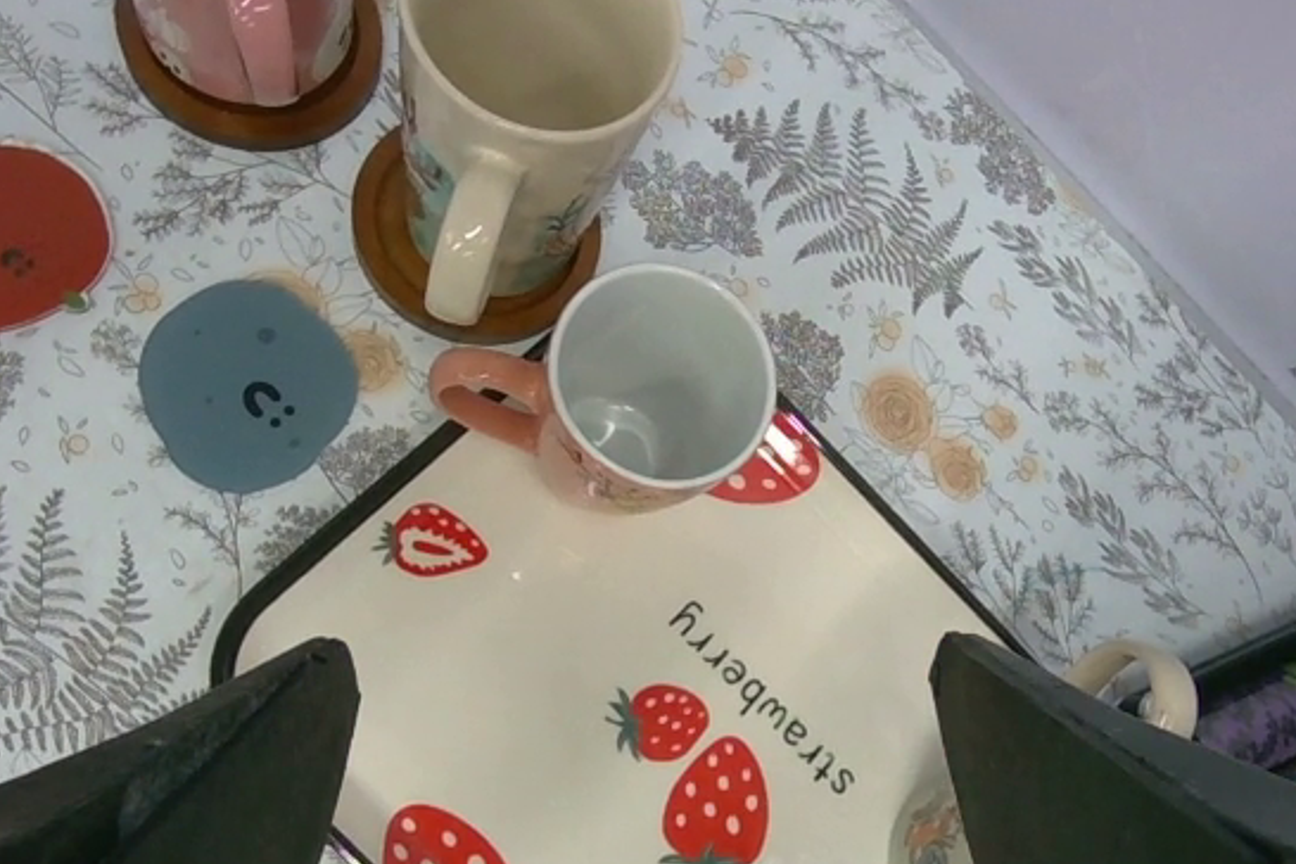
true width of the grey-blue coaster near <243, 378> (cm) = 8.1
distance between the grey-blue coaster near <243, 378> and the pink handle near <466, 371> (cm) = 11.9
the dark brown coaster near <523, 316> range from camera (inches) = 17.7
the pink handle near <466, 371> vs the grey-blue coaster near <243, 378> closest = pink handle
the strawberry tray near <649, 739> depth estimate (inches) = 17.0
